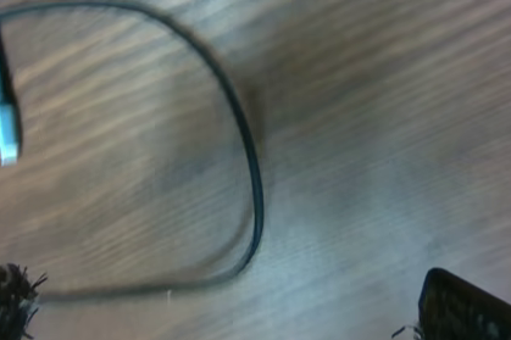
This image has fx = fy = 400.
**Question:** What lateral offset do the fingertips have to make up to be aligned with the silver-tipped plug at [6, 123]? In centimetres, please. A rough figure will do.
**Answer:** Lining my fingers up with the silver-tipped plug at [6, 123] takes a sideways move of 11 centimetres to the left.

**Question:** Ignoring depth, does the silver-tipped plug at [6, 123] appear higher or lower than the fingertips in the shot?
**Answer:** In the shot, the silver-tipped plug at [6, 123] appears higher than the fingertips.

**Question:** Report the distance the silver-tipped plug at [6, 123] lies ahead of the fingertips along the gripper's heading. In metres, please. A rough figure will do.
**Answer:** The approach-axis offset between the TCP and the silver-tipped plug at [6, 123] is 0.10 metres.

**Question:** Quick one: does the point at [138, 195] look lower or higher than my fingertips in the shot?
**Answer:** The point at [138, 195] is higher in the shot.

